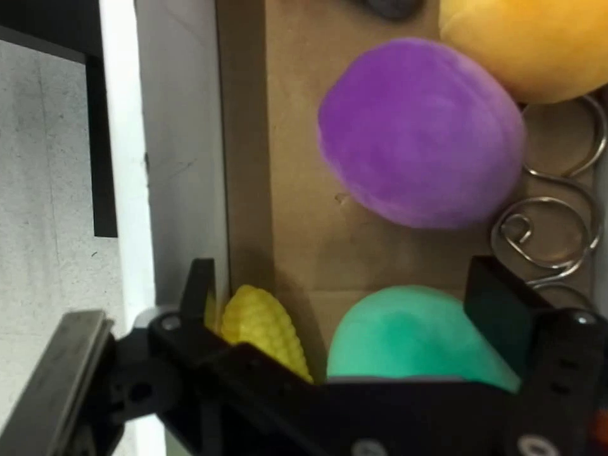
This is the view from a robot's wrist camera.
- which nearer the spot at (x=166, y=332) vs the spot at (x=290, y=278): the spot at (x=166, y=332)
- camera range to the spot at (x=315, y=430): 7.9 cm
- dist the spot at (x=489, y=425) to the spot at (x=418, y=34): 15.2 cm
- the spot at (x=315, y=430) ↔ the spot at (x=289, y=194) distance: 13.5 cm
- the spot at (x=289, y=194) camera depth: 20.4 cm
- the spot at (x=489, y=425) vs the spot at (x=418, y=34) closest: the spot at (x=489, y=425)
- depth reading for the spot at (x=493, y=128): 13.3 cm
